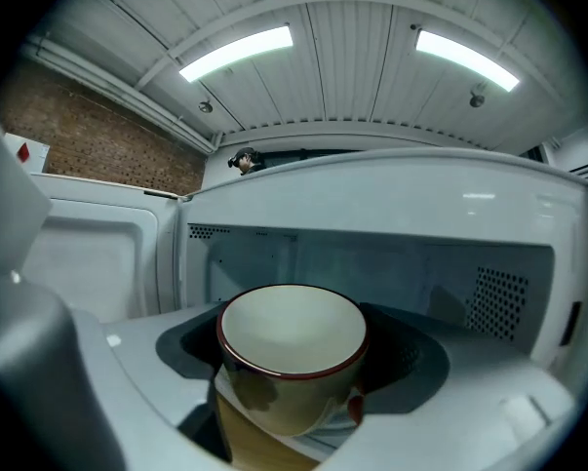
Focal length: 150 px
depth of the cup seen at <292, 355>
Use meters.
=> 0.060 m or so.
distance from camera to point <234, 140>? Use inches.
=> It's about 100.2 in away.
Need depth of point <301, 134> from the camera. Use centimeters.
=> 217.1 cm, roughly.
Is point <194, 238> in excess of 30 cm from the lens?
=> Nope
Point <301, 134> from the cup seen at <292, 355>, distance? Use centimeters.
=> 274.2 cm or so.
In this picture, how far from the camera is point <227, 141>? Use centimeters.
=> 259.7 cm from the camera.
